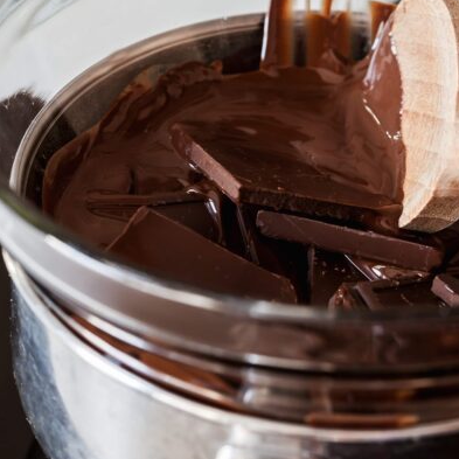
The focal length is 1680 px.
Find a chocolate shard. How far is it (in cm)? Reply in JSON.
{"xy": [272, 173], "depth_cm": 40.8}
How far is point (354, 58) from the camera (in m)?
0.46
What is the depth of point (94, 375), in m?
0.35
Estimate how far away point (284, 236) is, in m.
0.40
